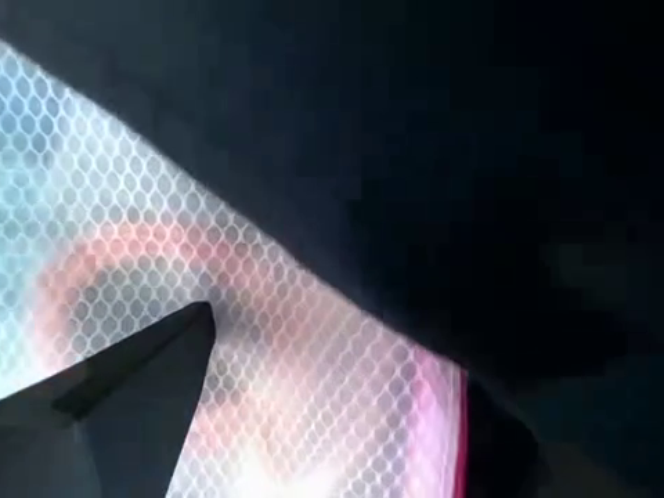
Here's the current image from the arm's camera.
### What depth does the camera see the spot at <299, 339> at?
10.9 cm

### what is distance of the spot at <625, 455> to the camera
7.0 cm

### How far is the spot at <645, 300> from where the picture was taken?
9.3 cm

